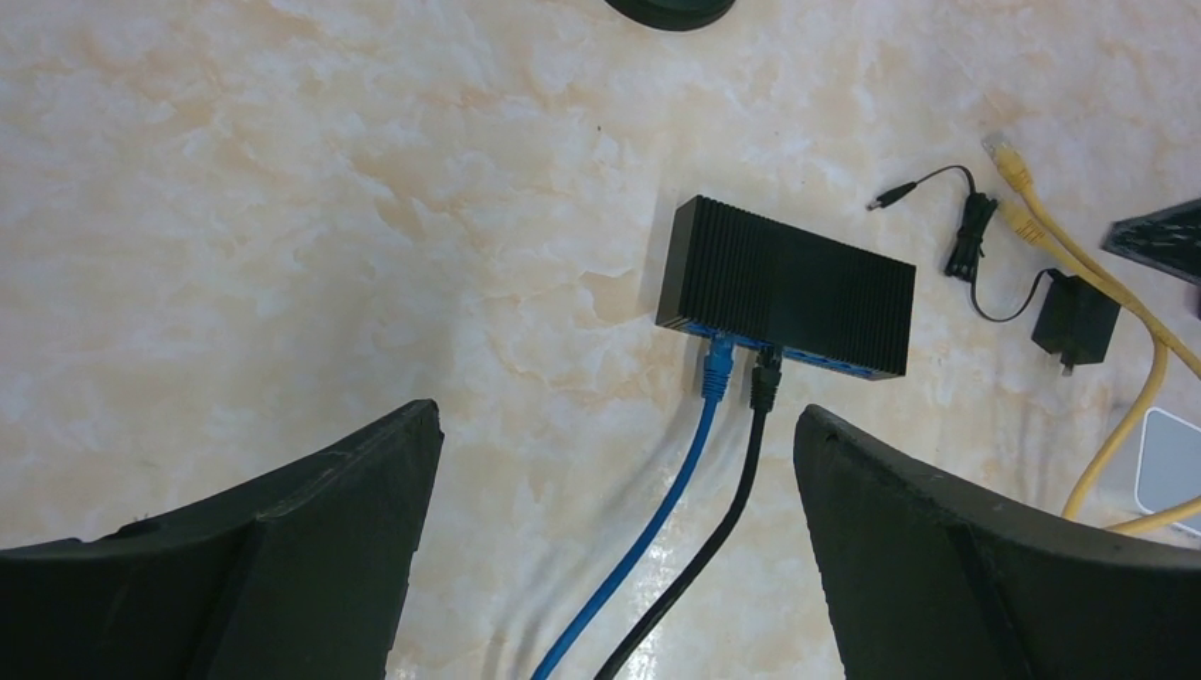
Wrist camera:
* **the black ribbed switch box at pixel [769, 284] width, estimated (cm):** 6
